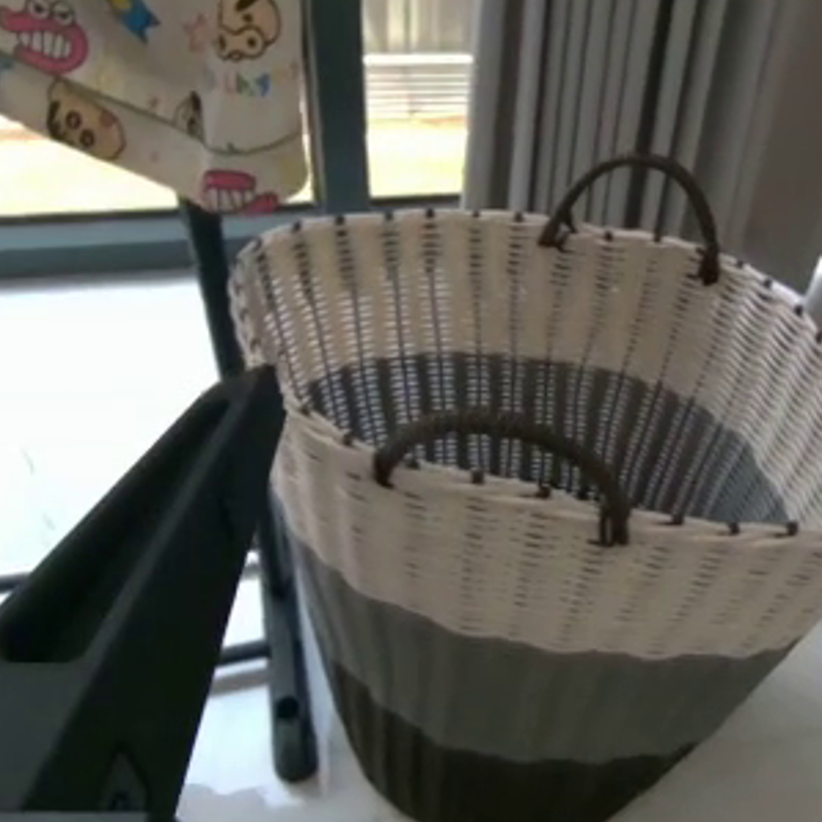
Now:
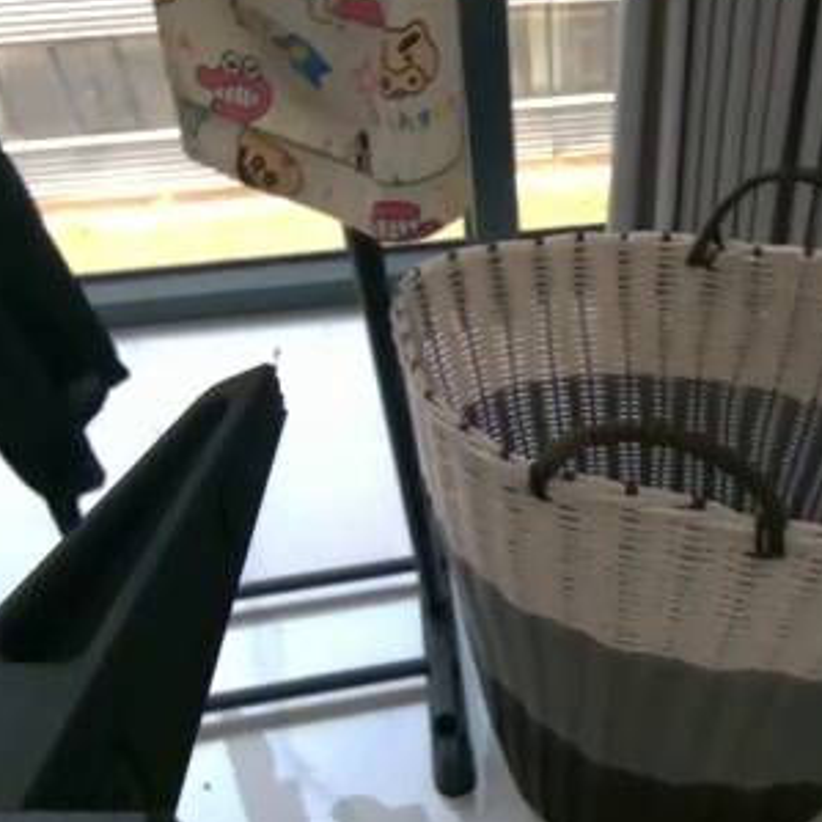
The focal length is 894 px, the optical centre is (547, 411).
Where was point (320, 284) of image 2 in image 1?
[150, 244]
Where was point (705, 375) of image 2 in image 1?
[554, 356]
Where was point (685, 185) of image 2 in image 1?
[541, 159]
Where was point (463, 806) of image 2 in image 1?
[305, 790]
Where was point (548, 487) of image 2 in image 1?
[393, 475]
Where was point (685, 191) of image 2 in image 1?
[541, 164]
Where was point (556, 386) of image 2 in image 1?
[404, 363]
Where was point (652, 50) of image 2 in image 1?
[511, 20]
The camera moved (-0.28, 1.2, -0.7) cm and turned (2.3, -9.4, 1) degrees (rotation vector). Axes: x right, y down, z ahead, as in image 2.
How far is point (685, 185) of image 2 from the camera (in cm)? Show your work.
In image 1: (541, 159)
Lens distortion: small
With the camera's turn undone = (541, 159) rotated by (-2.3, 9.4, -1) degrees = (684, 193)
Disparity in y = 193 - 185 = 8 px, too small to triangulate
Depth by eye: about 112.3 cm
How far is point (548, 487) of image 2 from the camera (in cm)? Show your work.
In image 1: (393, 475)
Lens distortion: small
With the camera's turn undone = (393, 475) rotated by (-2.3, 9.4, -1) degrees = (542, 511)
Disparity in y = 511 - 487 = 24 px
Pixels from centre = 511 - 411 = 100 px
Depth = (focal length * move down - pixels from centre * move ahead) / disparity = (894 * 1.2 - 100 * (-0.7)) / 24 = (1072.8 - (-70)) / 24 = 1142.8 / 24 = 47.6 cm
